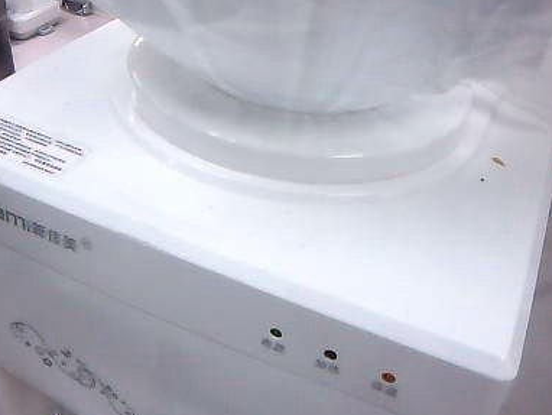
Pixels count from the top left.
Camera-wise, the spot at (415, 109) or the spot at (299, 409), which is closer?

the spot at (299, 409)

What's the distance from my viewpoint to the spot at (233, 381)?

30.3 cm

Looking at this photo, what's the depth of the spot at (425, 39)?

26.1 cm

